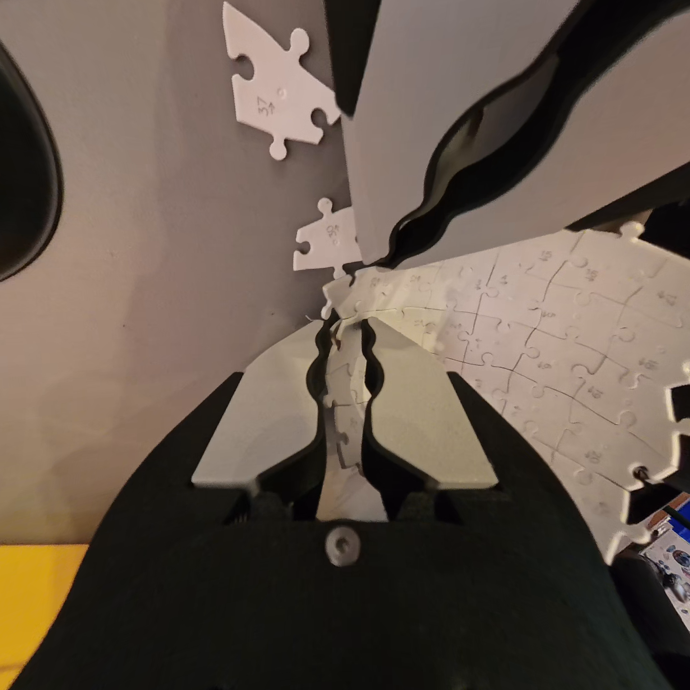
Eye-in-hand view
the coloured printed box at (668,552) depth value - 166.6 cm
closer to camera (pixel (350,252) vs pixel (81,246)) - pixel (81,246)
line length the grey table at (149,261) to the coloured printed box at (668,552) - 277.2 cm
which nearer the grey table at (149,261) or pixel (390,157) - pixel (390,157)
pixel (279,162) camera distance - 10.3 cm
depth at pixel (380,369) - 9.5 cm
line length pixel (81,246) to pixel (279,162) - 7.2 cm
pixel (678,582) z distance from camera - 163.7 cm
